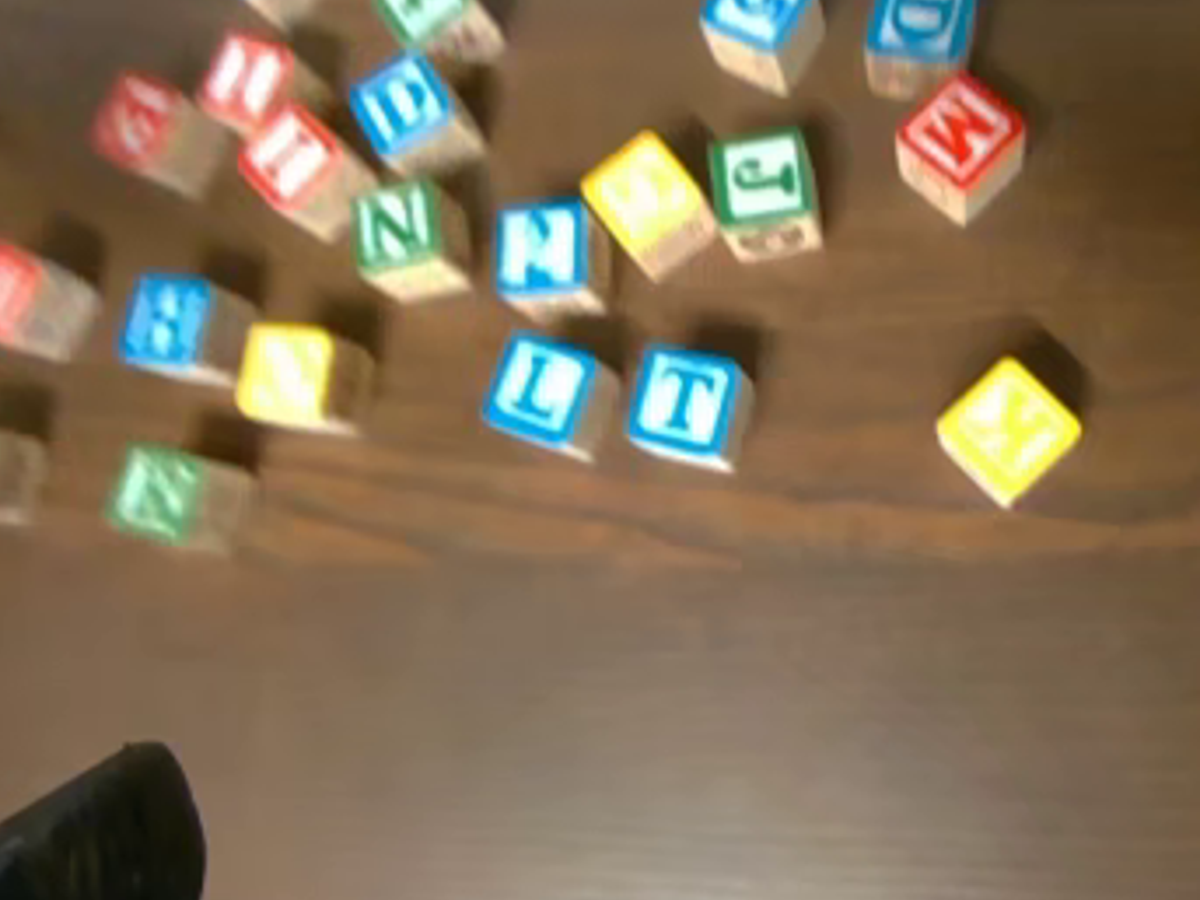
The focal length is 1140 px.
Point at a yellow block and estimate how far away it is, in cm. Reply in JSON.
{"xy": [1009, 428], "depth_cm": 32.5}
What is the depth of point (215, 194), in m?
0.430
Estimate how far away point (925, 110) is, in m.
0.367
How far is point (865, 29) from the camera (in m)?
0.391
